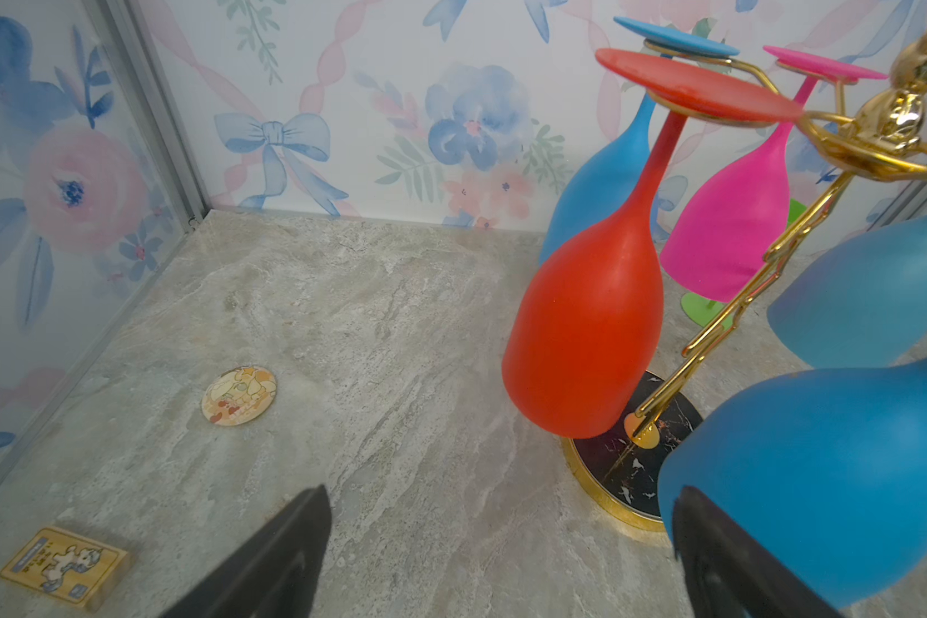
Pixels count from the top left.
1. Placing a thin print of this photo face up on a lightbox and looking down, which side would the round badge appear on: left or right?
Left.
2. Seen from the wrist camera, should the robot steer its gripper right or left to approach the round badge?
Left.
